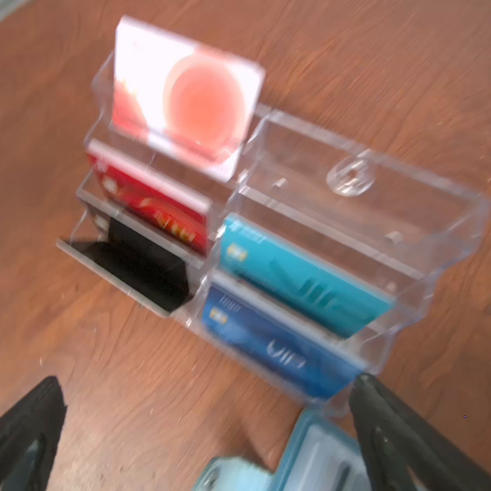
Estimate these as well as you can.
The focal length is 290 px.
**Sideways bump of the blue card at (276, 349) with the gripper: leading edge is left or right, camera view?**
right

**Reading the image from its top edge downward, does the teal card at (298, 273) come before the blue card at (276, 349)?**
yes

